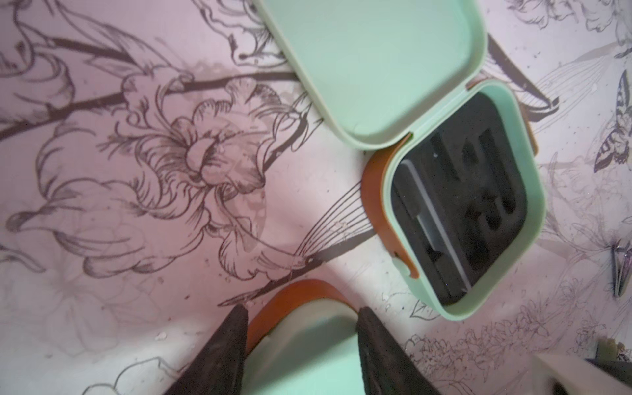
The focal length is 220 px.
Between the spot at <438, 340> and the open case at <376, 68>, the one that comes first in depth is the open case at <376, 68>.
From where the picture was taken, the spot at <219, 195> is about 0.099 meters away.
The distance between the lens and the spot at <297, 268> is 0.114 meters.
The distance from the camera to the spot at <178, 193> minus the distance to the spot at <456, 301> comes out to -0.034 meters.
